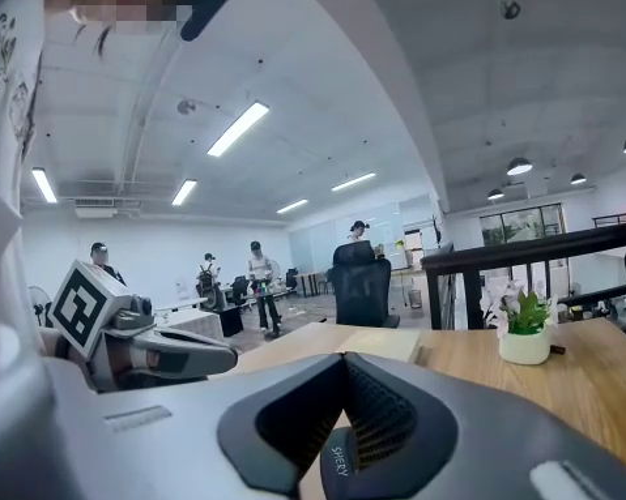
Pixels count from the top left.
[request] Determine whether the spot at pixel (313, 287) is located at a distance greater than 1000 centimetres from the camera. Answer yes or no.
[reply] No.
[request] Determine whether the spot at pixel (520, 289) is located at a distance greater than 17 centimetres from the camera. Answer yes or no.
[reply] Yes.
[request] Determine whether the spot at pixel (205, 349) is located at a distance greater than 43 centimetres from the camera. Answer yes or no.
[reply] No.
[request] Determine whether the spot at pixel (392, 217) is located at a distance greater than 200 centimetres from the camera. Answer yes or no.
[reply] Yes.
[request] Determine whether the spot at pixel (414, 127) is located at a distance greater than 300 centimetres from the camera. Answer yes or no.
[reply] No.
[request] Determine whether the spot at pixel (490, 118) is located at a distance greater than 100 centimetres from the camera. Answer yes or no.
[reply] Yes.
